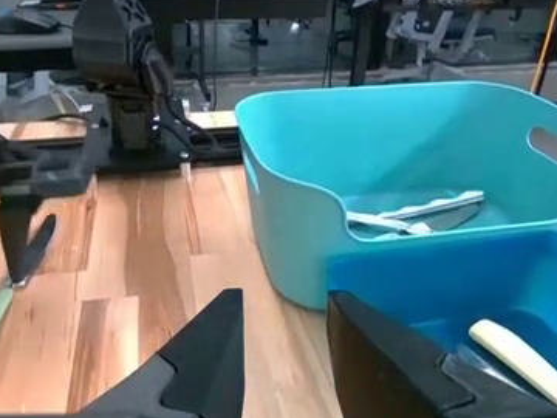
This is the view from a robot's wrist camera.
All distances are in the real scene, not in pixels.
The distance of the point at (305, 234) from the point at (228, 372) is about 264 mm.
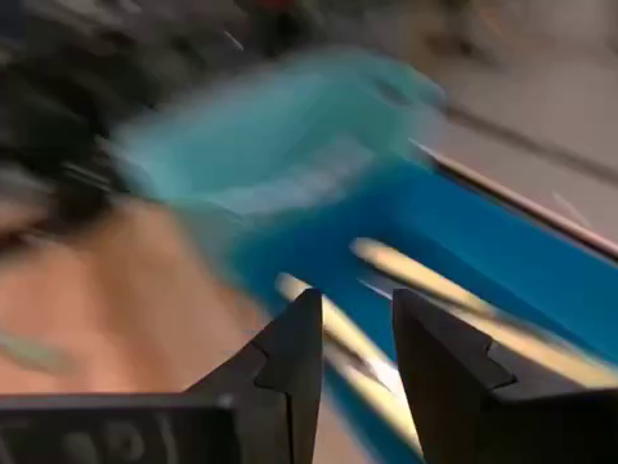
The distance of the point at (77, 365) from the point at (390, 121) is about 388 mm.
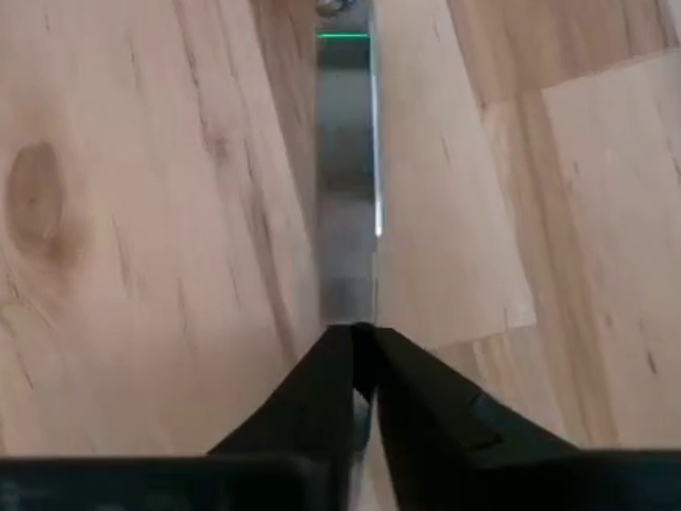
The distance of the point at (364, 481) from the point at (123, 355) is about 63 mm.
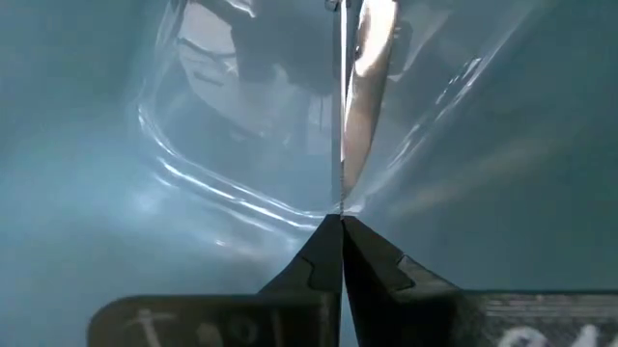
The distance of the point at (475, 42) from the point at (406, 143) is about 58 mm.
